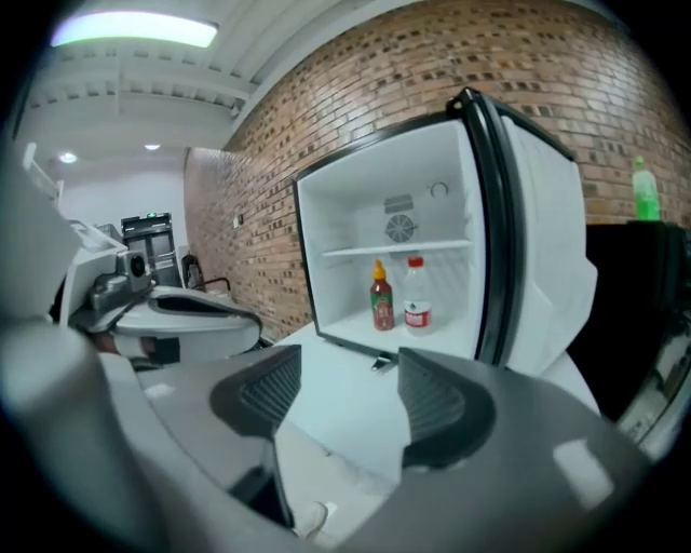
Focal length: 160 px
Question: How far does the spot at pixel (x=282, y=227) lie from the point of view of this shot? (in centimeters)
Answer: About 107.4 centimeters

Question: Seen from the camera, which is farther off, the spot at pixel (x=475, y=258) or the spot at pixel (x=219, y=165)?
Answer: The spot at pixel (x=219, y=165)

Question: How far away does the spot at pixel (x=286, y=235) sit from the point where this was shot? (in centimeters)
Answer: About 106.8 centimeters

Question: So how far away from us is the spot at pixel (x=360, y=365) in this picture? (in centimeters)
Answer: About 36.0 centimeters

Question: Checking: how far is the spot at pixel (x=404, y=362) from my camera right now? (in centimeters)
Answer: About 9.8 centimeters

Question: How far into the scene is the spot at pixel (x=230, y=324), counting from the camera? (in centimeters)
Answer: About 9.4 centimeters

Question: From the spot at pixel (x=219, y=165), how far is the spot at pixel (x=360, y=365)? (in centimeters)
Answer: About 272.5 centimeters

